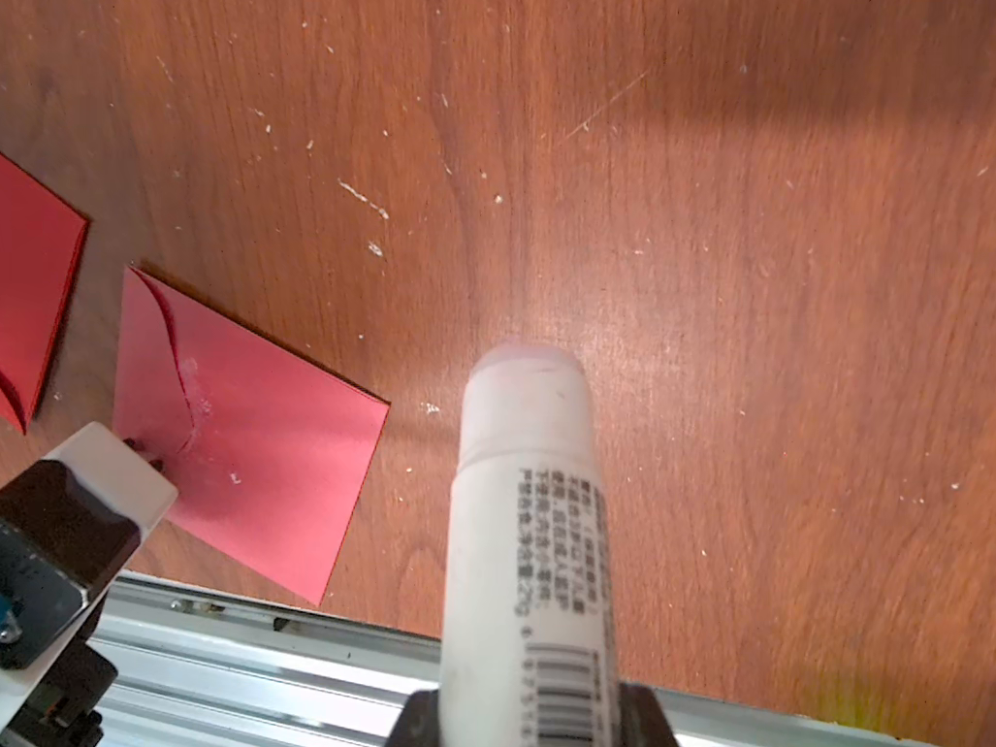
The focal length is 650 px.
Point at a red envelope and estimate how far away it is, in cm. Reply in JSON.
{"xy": [256, 431], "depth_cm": 25.2}
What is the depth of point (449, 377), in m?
0.221
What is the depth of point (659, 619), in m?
0.238
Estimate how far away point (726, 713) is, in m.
0.249
